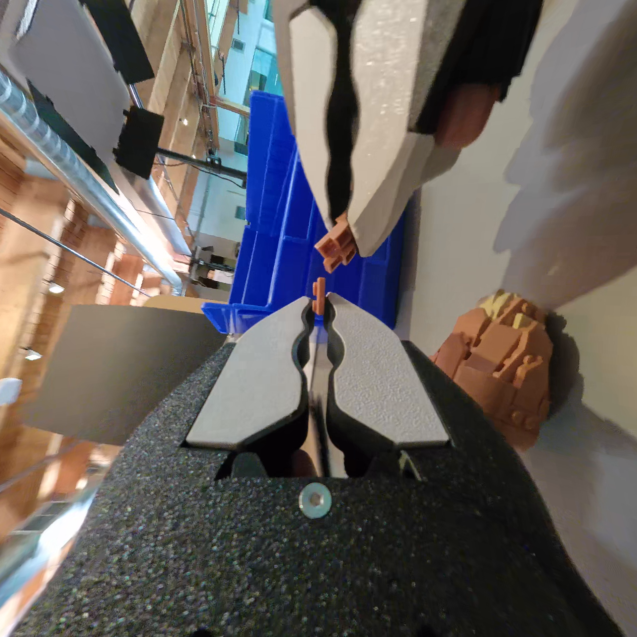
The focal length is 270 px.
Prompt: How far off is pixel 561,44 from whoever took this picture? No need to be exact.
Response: approximately 0.16 metres

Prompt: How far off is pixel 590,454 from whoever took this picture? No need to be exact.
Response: approximately 0.11 metres

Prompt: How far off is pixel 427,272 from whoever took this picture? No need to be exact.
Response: approximately 0.24 metres

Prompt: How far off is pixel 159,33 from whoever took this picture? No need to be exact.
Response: approximately 4.48 metres

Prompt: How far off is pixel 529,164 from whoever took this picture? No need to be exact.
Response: approximately 0.16 metres

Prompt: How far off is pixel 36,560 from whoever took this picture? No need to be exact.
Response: approximately 2.95 metres

